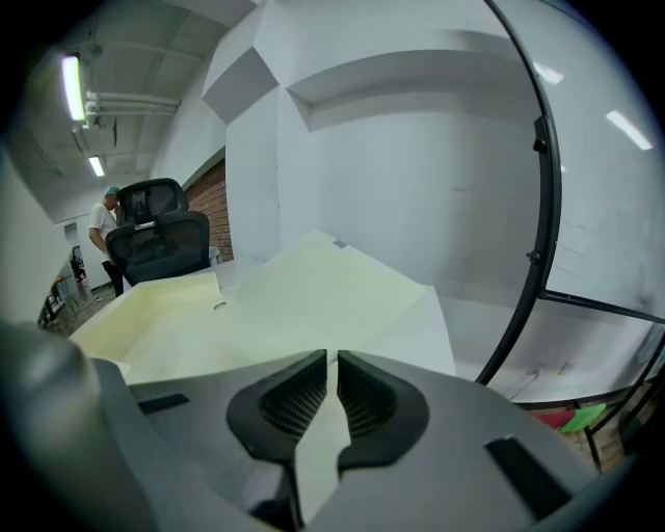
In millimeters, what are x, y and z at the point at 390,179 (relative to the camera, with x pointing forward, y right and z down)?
(490, 204, -321)

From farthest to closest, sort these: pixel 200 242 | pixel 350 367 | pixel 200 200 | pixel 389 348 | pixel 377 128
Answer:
pixel 200 200 > pixel 200 242 > pixel 377 128 > pixel 389 348 > pixel 350 367

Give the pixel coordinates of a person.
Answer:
(104, 223)

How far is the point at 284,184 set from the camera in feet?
1.695

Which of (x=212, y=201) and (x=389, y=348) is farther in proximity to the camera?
(x=212, y=201)

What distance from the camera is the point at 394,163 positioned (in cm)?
46.5

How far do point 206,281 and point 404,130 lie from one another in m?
0.761

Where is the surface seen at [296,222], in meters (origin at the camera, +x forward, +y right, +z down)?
(0.606, -0.144, -0.189)

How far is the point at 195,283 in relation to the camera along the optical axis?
0.997ft

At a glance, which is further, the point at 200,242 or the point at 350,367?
the point at 200,242

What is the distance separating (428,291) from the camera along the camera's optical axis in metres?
0.352

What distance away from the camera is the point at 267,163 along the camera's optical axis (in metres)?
0.493

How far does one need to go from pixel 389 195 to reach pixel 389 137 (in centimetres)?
21.8

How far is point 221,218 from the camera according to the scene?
3.524ft

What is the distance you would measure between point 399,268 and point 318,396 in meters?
0.551

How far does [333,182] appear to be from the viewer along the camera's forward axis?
59.1 cm

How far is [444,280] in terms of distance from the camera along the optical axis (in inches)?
19.45

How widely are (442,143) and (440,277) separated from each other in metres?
0.465
